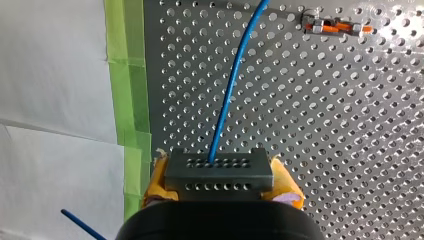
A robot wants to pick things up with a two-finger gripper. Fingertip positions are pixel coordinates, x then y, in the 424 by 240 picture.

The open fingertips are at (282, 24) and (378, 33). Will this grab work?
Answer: Yes

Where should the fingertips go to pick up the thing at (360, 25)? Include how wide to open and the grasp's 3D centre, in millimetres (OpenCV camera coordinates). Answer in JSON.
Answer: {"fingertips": [[326, 47], [334, 0]], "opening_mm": 31, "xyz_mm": [84, -74, 217]}

